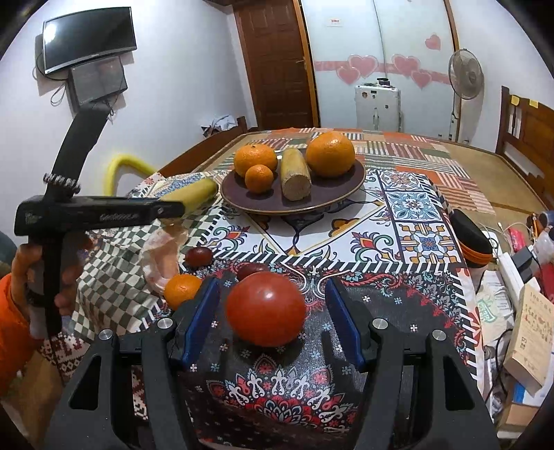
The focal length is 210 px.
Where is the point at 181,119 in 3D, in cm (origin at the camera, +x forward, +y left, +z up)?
(156.2, 77.2, 94.9)

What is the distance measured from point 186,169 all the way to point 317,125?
1.535 metres

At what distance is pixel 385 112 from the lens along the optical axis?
1315mm

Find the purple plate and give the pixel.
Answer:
(332,197)

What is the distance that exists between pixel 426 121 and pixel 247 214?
7.155 ft

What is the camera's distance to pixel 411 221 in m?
0.200

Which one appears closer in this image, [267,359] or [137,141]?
[267,359]

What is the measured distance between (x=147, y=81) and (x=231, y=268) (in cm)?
172.8

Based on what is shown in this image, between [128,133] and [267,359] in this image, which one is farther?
[128,133]

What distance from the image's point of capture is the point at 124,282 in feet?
0.641

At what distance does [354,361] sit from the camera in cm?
6.3

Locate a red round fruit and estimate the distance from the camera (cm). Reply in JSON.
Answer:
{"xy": [265, 308], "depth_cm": 10.7}

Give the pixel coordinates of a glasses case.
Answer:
(470, 242)

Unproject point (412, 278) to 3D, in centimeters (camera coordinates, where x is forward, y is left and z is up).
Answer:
(14.7, -11.9, -4.1)

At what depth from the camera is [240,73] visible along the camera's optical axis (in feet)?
7.466

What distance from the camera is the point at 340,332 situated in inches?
3.30

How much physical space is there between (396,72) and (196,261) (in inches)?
86.17

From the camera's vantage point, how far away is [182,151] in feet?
5.420

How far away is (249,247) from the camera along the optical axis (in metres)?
0.212

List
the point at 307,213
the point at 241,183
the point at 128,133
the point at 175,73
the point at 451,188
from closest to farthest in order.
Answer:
the point at 307,213, the point at 241,183, the point at 451,188, the point at 128,133, the point at 175,73
